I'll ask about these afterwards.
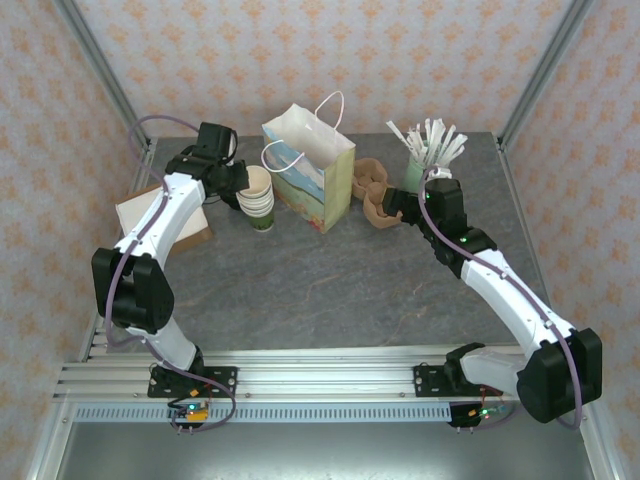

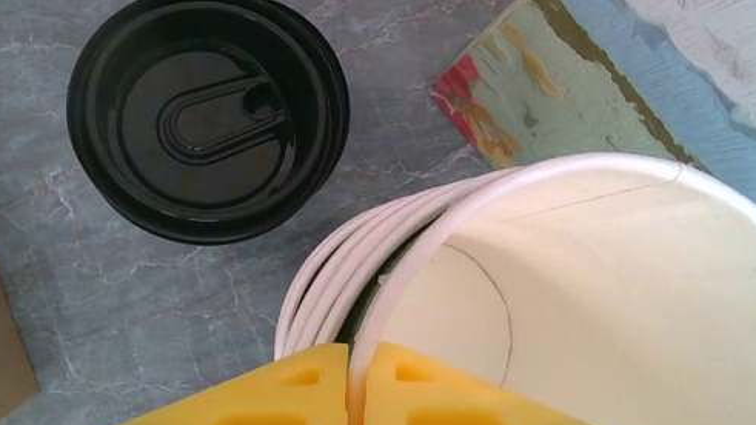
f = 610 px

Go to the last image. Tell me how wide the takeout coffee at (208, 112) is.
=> Roughly 9.1 centimeters.
